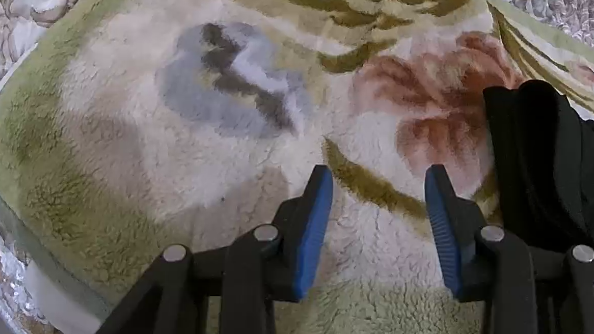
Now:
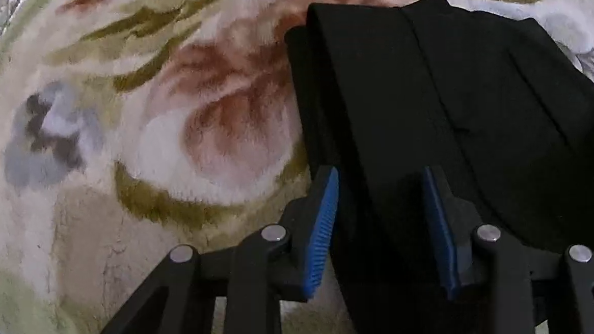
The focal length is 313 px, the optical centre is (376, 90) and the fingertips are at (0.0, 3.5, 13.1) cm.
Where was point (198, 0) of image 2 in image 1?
[392, 17]
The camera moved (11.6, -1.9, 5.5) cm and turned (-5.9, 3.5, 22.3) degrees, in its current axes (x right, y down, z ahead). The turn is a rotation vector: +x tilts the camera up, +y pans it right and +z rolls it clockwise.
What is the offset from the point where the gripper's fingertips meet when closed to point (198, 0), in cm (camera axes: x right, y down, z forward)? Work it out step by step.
Same point in image 1: (392, 17)
Lens distortion: too large to triangulate
Estimated depth ~ 23.0 cm
Right of the camera ~ -15.4 cm
Down from the camera ~ -7.8 cm
From the fingertips = (right, down, depth) - fingertips = (-15.4, -7.8, 23.0) - (0.0, 3.5, 13.1) = (-15.4, -11.3, 9.9) cm
Between the fingers? no
